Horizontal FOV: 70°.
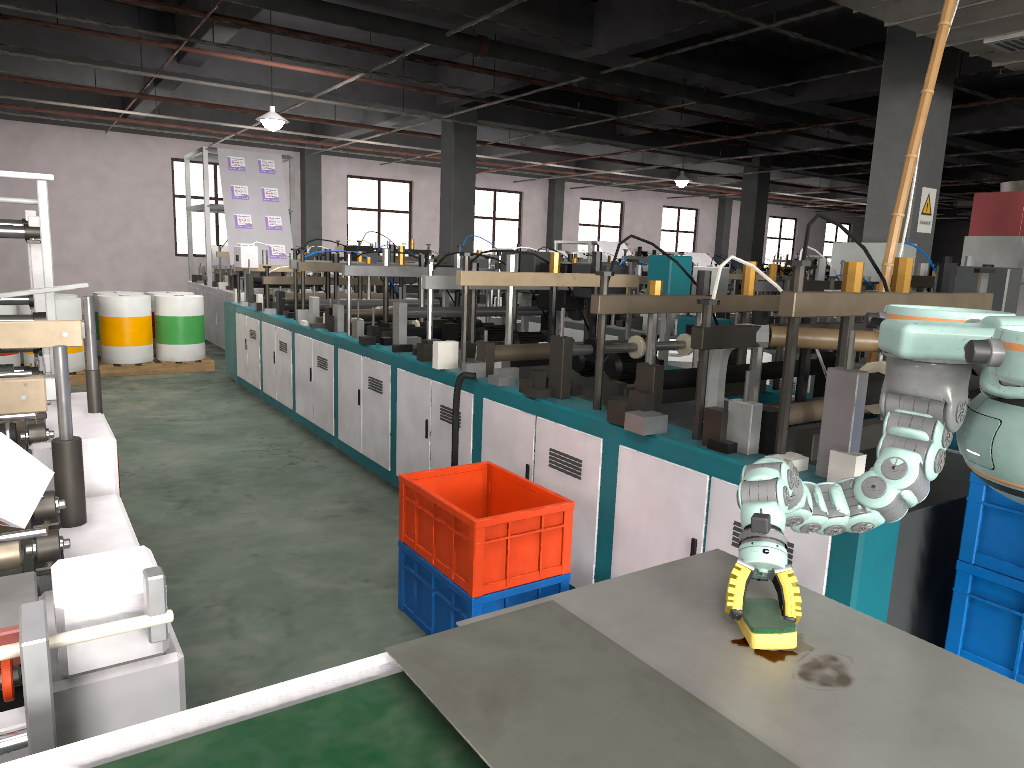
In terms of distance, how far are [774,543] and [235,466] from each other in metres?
4.073

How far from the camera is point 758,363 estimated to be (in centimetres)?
243.5

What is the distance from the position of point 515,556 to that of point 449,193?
9254mm

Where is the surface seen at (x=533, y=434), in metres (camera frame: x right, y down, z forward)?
(0.087, 0.204, 2.946)

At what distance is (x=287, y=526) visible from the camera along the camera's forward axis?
11.827 feet

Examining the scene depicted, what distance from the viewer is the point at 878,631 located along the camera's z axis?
3.515ft

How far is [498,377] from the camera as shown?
3167mm

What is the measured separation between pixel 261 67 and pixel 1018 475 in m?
9.817

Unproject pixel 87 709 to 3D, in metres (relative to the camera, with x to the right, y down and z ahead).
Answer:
(-0.605, 0.464, 1.040)

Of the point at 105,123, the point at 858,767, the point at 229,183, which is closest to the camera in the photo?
the point at 858,767

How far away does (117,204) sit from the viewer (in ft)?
43.491

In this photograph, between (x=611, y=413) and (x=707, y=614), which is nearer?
(x=707, y=614)

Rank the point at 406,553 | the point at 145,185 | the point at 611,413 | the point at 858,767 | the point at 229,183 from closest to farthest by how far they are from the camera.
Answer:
the point at 858,767 → the point at 611,413 → the point at 406,553 → the point at 229,183 → the point at 145,185

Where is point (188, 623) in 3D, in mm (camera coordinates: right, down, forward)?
(-1176, 870, 2650)

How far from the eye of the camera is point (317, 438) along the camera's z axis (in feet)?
17.359

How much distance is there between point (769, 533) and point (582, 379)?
283.4 centimetres

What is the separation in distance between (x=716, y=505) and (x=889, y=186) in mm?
4286

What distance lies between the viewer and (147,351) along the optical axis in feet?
24.909

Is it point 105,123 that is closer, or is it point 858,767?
point 858,767

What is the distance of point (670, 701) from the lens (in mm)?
875

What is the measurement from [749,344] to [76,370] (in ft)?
21.901

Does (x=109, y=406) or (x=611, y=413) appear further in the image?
(x=109, y=406)

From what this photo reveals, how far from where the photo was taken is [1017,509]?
179.4 centimetres
